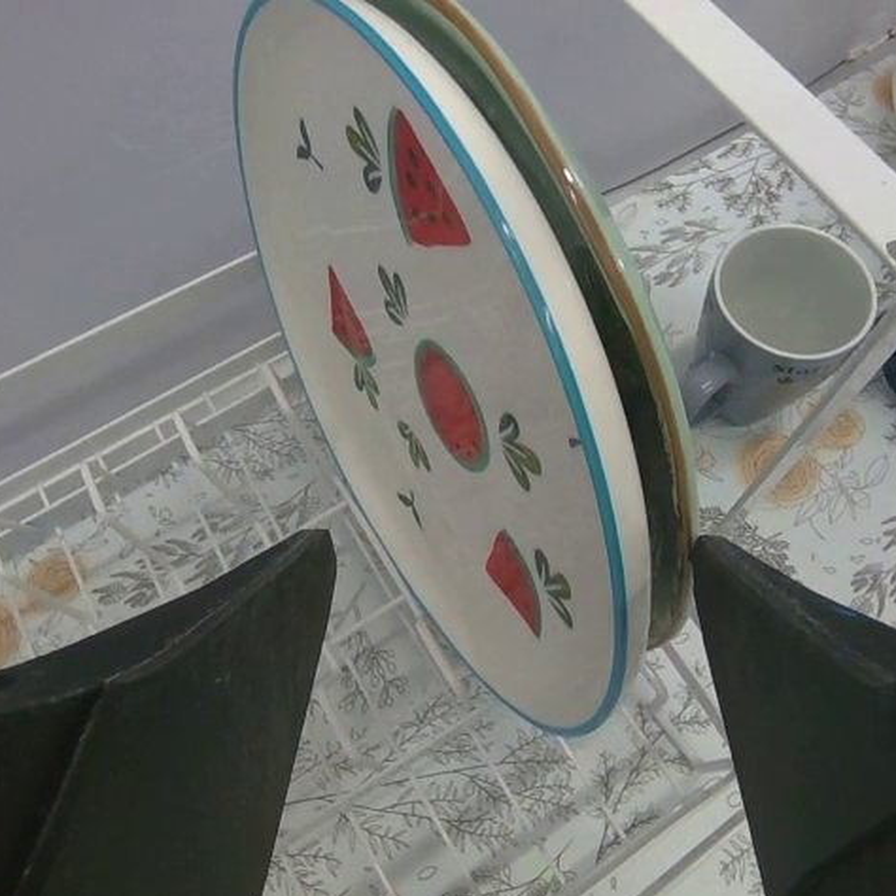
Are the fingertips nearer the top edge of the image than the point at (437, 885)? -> Yes
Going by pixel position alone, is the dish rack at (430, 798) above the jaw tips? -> No
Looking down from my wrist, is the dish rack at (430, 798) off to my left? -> Yes
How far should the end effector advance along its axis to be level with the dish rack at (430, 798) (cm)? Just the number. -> 0.7
